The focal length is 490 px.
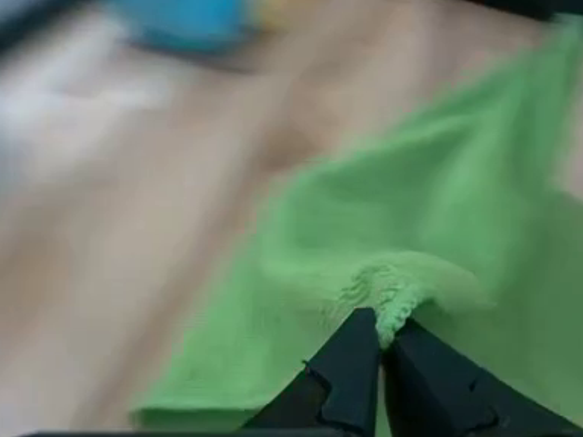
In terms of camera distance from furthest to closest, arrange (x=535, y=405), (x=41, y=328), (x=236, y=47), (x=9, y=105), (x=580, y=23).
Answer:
(x=236, y=47) > (x=9, y=105) > (x=41, y=328) > (x=580, y=23) > (x=535, y=405)

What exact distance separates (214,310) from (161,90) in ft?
0.68

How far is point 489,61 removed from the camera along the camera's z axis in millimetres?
458

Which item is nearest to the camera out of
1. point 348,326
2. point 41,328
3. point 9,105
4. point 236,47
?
point 348,326

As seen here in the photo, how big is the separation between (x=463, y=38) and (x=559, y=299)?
0.997 ft

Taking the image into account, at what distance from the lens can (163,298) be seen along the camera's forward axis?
0.28 metres

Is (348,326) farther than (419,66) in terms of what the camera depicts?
No

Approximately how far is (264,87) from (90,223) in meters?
0.18

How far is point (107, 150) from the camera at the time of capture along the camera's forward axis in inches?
13.84

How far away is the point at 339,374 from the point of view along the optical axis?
0.237ft

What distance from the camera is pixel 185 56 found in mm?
430

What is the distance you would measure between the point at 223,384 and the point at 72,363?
0.254 ft

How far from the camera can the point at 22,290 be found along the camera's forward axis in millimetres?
276

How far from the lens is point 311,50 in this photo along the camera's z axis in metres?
0.45

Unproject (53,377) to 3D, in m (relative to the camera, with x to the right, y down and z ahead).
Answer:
(-0.115, 0.077, 0.245)

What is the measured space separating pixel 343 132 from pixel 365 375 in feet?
1.05

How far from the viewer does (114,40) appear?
1.446 feet

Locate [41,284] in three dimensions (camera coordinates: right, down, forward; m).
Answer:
(-0.136, 0.037, 0.279)

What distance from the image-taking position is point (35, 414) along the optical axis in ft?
0.76

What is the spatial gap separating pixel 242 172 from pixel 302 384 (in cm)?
28.2

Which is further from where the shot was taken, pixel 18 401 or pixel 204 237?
pixel 204 237

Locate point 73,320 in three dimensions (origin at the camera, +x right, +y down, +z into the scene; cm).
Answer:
(-11.4, 5.4, 26.5)

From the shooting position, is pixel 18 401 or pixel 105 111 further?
pixel 105 111
